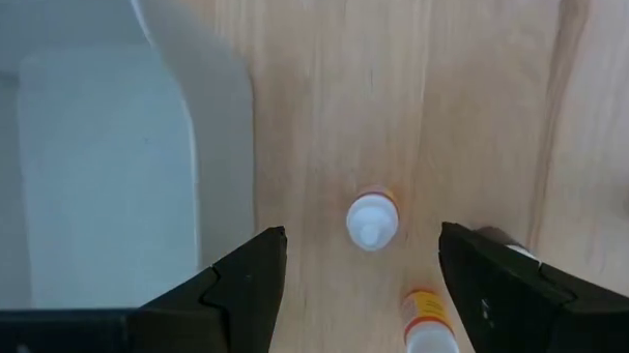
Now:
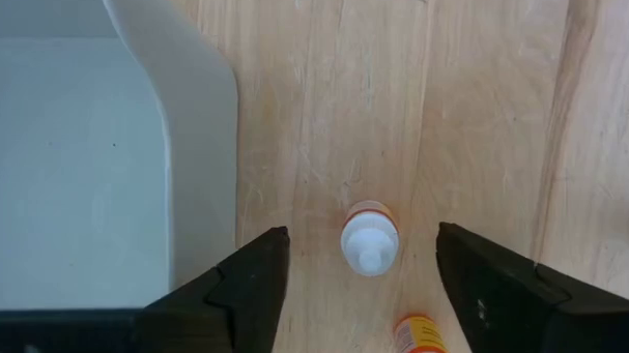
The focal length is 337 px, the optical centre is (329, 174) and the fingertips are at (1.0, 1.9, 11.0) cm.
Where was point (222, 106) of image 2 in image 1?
[238, 101]
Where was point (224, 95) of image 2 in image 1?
[239, 92]
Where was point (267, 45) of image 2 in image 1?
[279, 43]
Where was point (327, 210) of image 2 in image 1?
[337, 194]
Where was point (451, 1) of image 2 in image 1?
out of view
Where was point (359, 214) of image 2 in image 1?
[362, 197]
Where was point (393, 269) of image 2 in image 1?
[394, 244]
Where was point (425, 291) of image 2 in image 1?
[427, 265]
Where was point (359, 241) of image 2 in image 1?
[360, 219]
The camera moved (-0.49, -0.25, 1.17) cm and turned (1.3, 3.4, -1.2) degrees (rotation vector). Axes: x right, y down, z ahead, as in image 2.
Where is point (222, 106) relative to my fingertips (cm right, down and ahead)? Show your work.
Same point in image 1: (238, 101)
Lens distortion: small
With the camera's turn undone = (238, 101) rotated by (-1.3, -3.4, 1.2) degrees = (218, 106)
Parallax in x = 218 - 222 = -4 px, too small to triangulate
Estimated depth ~ 11.8 cm
Right of the camera = (x - centre x) * depth / focal length = (222 - 329) * 11.8 / 337 = -3.7 cm
Down from the camera = (y - centre y) * depth / focal length = (106 - 174) * 11.8 / 337 = -2.4 cm
From the fingertips = (right, down, depth) - fingertips = (-3.7, -2.4, 11.8) - (1.0, 1.9, 11.0) = (-4.7, -4.3, 0.8) cm
Between the fingers? no
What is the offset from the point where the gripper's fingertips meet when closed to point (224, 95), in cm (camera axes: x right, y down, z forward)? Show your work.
Same point in image 1: (239, 92)
Lens distortion: small
With the camera's turn undone = (239, 92) rotated by (-1.3, -3.4, 1.2) degrees = (219, 97)
Parallax in x = 219 - 224 = -5 px, too small to triangulate
Estimated depth ~ 11.9 cm
Right of the camera = (x - centre x) * depth / focal length = (224 - 329) * 11.9 / 337 = -3.7 cm
Down from the camera = (y - centre y) * depth / focal length = (95 - 174) * 11.9 / 337 = -2.8 cm
From the fingertips = (right, down, depth) - fingertips = (-3.7, -2.8, 11.9) - (1.0, 1.9, 11.0) = (-4.7, -4.7, 0.9) cm
Between the fingers? no
